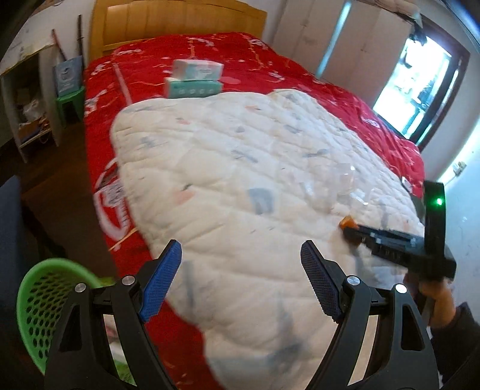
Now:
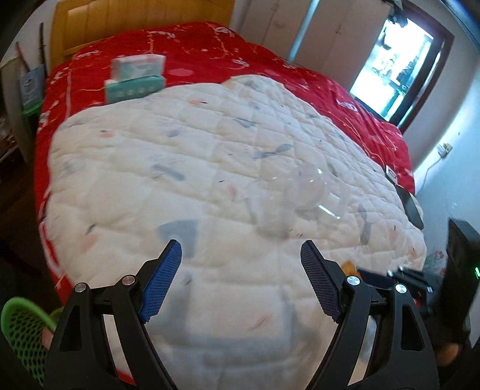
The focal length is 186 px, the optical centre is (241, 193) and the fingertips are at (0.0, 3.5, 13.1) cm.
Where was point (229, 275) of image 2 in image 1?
[296, 229]
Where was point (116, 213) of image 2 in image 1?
[212, 177]
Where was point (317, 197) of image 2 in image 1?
[350, 187]
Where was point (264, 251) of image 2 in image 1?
[316, 218]
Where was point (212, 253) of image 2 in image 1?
[284, 213]
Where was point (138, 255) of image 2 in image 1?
[232, 208]
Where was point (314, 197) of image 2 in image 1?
[347, 186]
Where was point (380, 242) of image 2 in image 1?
[396, 228]
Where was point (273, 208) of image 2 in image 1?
[319, 192]
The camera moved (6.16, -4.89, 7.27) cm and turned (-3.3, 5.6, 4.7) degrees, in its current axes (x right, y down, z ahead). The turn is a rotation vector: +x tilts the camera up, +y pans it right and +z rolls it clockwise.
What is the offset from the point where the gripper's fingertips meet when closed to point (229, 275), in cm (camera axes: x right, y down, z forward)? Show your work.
Same point in image 1: (296, 229)
Lens distortion: too large to triangulate
Estimated depth ≈ 15.9 cm
Right of the camera ≈ -1.1 cm
Down from the camera ≈ 7.6 cm
From the fingertips = (right, down, depth) − fingertips = (-1.1, 7.6, 15.9) − (0.0, 3.5, 13.1) = (-1.1, 4.1, 2.8) cm
If I closed now, would that point be between the fingertips? no
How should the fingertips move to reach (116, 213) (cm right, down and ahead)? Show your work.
Same point in image 1: (212, 177)
Lens distortion: too large to triangulate
Estimated depth ≈ 15.6 cm
Right of the camera ≈ -12.6 cm
Down from the camera ≈ 2.0 cm
From the fingertips = (right, down, depth) − fingertips = (-12.6, 2.0, 15.6) − (0.0, 3.5, 13.1) = (-12.6, -1.5, 2.5) cm
If I closed now, would that point be between the fingertips? no
